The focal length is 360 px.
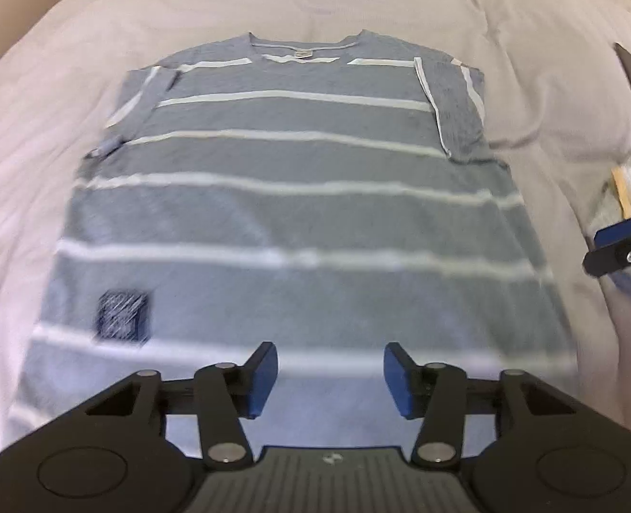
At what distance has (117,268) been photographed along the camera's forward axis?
0.264m

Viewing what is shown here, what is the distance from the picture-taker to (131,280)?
25.9cm

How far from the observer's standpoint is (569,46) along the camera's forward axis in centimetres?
39.1

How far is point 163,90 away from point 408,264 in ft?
1.236

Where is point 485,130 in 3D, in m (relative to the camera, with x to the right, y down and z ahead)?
(0.195, -0.149, 0.363)

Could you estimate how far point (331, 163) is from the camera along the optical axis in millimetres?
330

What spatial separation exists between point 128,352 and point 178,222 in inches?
4.49

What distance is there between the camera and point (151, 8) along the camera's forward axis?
0.509 m

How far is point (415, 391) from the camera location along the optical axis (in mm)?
95

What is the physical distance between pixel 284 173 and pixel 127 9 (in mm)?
581

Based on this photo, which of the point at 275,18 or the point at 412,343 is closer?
the point at 412,343

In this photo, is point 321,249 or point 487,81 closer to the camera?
point 321,249

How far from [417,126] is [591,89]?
0.311 meters

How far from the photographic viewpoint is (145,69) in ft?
1.401

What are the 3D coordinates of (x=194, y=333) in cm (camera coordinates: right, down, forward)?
(-8.6, 5.4, 24.0)

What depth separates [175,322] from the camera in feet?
0.800

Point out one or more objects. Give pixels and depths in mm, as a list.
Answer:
- white bedspread (555, 116): 379 mm

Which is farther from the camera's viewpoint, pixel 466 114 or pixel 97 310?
pixel 466 114
